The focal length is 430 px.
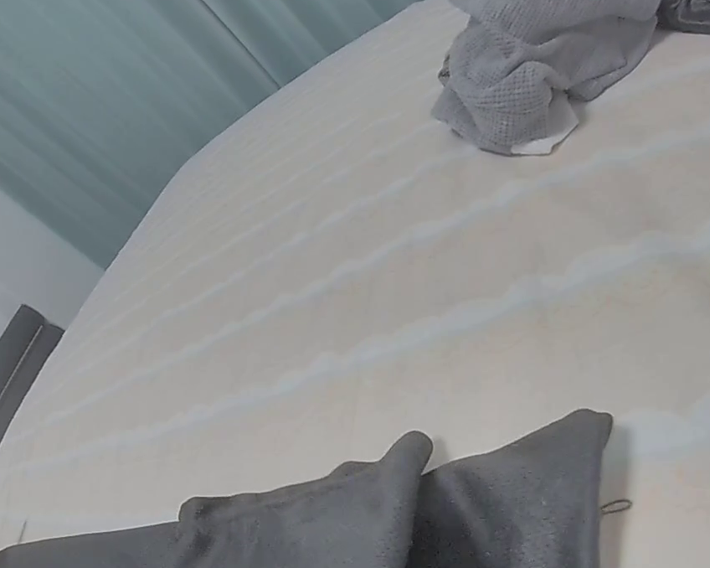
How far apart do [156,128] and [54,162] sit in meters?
0.63

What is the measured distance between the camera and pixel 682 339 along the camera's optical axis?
125 millimetres

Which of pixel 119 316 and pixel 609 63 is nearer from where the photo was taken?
pixel 609 63

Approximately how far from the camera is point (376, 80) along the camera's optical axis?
60.7 cm

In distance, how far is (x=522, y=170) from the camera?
0.25 metres

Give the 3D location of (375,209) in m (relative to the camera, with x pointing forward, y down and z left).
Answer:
(0.316, -0.053, -0.014)

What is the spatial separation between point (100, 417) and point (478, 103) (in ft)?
1.45

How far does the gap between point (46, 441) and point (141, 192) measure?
1.70 meters

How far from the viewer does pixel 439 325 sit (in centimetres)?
19.7

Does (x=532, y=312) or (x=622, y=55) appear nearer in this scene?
(x=532, y=312)

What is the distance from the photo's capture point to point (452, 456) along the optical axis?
0.15m

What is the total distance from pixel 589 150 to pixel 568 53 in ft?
0.24

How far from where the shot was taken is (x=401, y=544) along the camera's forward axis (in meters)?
0.11

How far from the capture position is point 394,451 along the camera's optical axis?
137mm

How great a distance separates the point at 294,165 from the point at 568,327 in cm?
43.6

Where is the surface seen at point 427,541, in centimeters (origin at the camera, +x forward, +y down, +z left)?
(11.2, 7.5, -2.2)

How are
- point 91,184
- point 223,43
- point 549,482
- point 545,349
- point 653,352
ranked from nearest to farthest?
point 549,482
point 653,352
point 545,349
point 223,43
point 91,184

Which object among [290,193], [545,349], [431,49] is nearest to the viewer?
[545,349]

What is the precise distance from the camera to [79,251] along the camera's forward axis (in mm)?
2328

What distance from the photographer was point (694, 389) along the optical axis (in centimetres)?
11.1

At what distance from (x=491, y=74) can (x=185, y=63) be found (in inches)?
63.36

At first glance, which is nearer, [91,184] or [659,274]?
[659,274]

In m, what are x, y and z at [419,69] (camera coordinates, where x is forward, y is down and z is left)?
(0.518, -0.258, -0.075)
